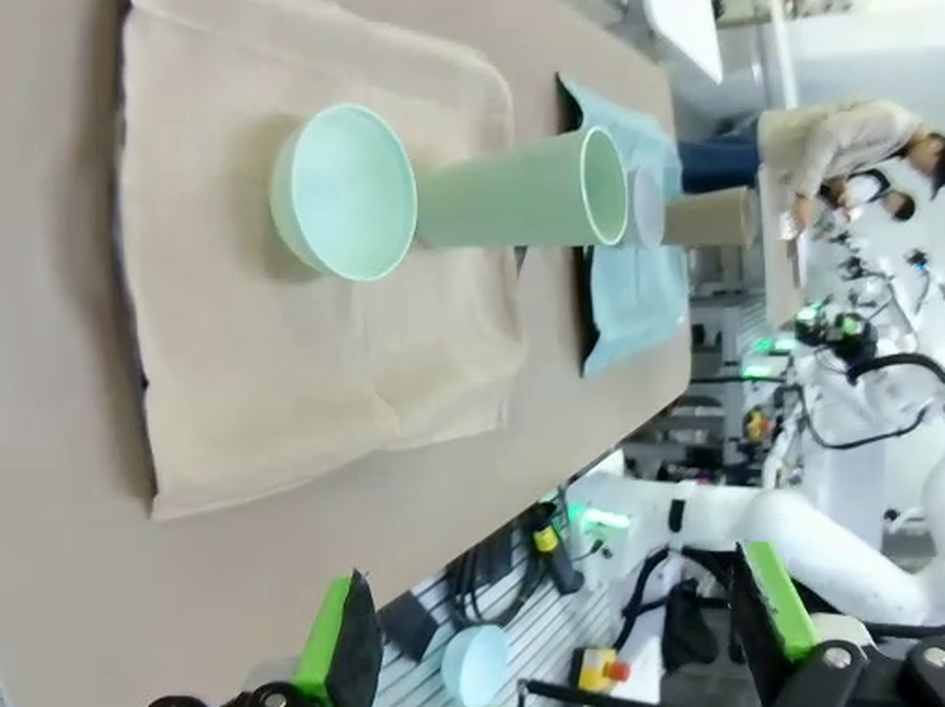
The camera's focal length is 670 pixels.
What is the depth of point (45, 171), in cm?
30.0
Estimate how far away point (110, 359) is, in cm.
34.4
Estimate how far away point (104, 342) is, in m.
0.341
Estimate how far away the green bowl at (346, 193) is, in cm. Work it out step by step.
True size ≈ 12.1 cm
Opposite edges: (343, 102), (343, 277)
Apparent size = 277 − 102 = 175 px
Depth = focal length × true size / apparent size = 670 × 12.1 / 175 = 46.3 cm
